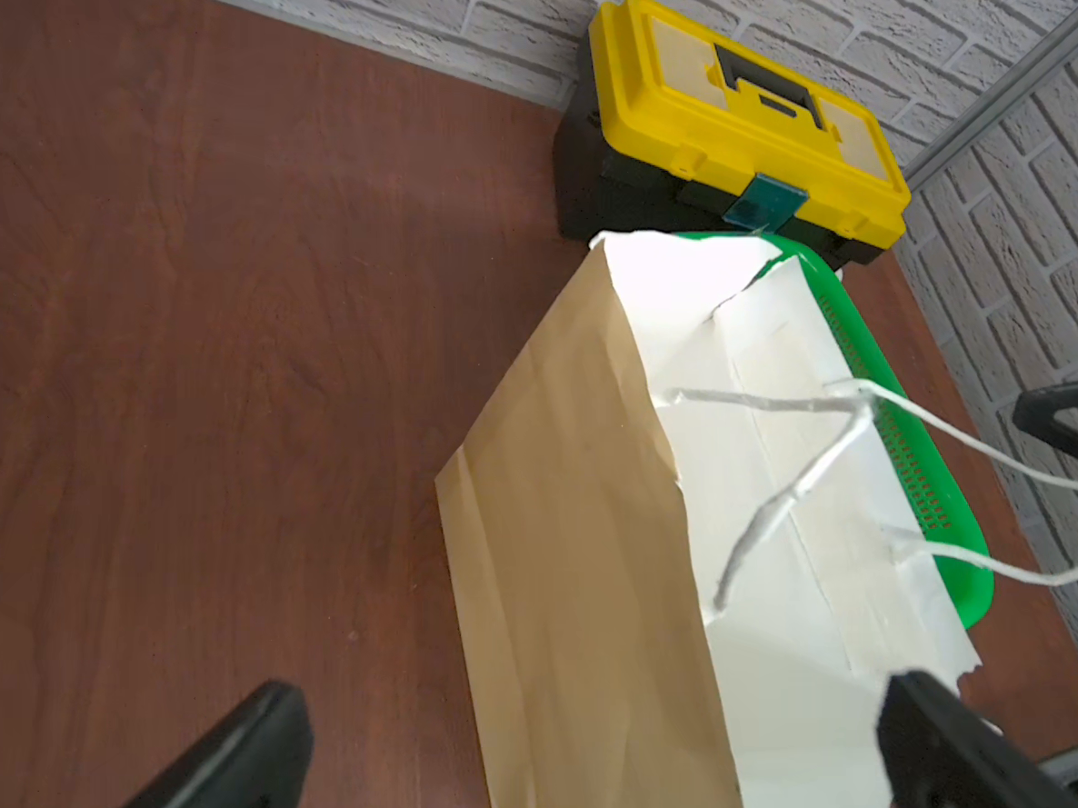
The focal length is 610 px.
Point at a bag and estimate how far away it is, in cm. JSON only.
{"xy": [677, 735], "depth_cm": 21.3}
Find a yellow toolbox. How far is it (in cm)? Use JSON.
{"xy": [701, 141], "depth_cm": 54.0}
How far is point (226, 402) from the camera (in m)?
0.402
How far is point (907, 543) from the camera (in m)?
0.282
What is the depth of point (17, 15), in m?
0.464
